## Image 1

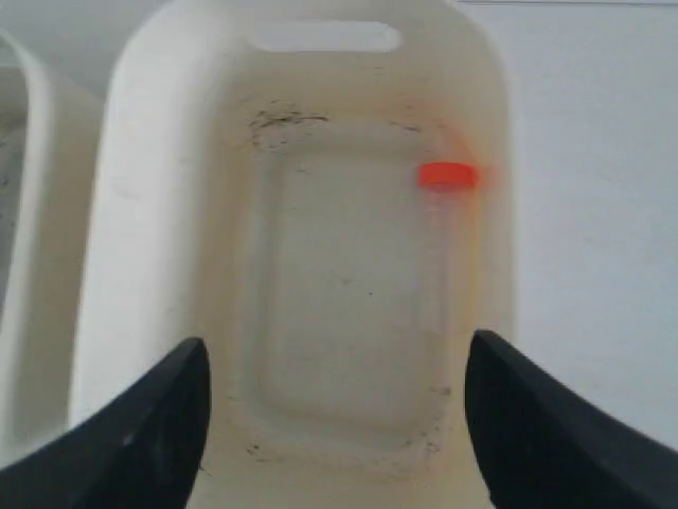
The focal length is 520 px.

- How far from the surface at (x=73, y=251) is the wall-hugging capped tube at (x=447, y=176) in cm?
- 21.5 centimetres.
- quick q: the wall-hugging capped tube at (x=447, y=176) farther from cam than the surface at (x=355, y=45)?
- Yep.
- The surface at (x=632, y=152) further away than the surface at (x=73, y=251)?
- Yep.
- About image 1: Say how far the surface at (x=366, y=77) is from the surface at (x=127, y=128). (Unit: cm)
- 12.1 centimetres.
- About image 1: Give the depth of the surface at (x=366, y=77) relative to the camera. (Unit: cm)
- 27.5 centimetres.
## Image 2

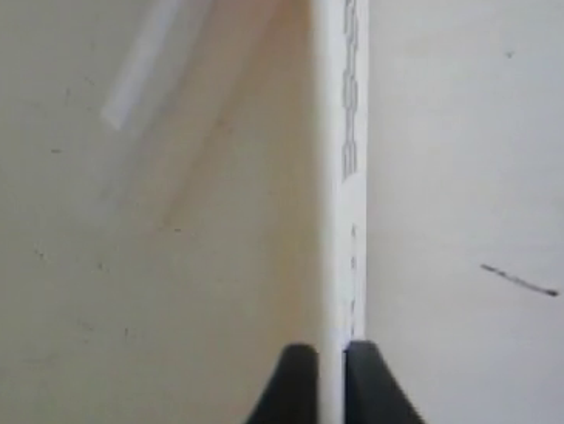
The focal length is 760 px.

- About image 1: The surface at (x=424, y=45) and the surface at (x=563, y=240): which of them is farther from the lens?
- The surface at (x=563, y=240).
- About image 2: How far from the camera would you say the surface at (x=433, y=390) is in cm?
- 21.4 centimetres.
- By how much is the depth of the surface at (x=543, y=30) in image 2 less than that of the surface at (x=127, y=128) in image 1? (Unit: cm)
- 5.4 centimetres.
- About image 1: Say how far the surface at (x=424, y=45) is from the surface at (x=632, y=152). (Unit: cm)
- 15.9 centimetres.
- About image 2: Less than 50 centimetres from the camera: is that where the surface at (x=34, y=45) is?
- Yep.
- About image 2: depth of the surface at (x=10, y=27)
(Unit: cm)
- 21.7 centimetres.
